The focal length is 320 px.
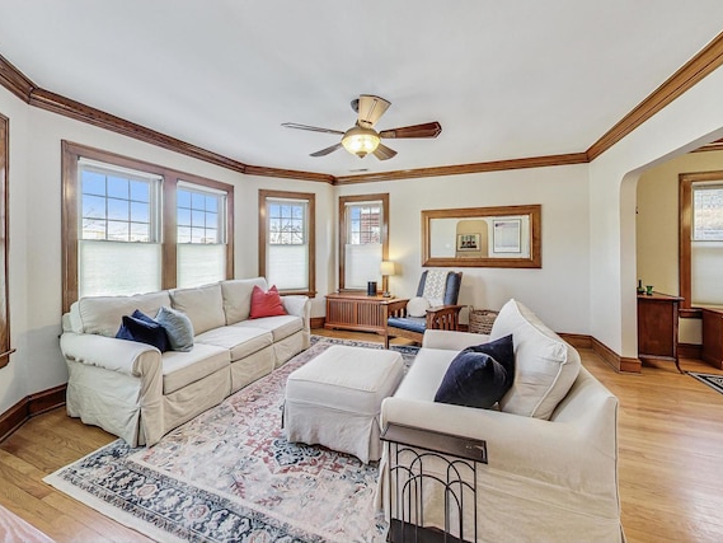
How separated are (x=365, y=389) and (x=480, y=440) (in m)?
0.84

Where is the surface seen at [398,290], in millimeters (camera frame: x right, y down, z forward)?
(597, 312, 5257)

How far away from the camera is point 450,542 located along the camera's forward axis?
4.43ft

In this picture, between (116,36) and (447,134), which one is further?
(447,134)

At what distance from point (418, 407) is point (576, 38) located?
2.37 m

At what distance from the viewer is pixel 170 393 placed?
2298 mm

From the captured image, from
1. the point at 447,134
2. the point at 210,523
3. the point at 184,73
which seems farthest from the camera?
the point at 447,134

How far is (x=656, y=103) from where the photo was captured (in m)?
2.72

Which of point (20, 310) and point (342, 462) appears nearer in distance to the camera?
point (342, 462)

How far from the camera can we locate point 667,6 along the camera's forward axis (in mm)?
1767

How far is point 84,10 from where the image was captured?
1765mm

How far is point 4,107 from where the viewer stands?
2307 millimetres

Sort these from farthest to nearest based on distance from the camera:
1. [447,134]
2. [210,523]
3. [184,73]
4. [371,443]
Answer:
[447,134], [184,73], [371,443], [210,523]

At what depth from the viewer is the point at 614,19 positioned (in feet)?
6.08

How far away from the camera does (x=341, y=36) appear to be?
1.97 meters

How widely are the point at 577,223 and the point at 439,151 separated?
6.84ft

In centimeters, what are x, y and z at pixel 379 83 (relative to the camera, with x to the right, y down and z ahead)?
(14, -143, 247)

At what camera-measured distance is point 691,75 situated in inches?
91.1

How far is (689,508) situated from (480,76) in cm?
286

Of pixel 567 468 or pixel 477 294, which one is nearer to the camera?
pixel 567 468

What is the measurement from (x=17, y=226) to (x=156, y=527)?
2.45 meters

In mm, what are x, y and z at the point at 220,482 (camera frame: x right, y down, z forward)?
(-797, 1193, 1823)

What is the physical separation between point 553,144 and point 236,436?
446 centimetres
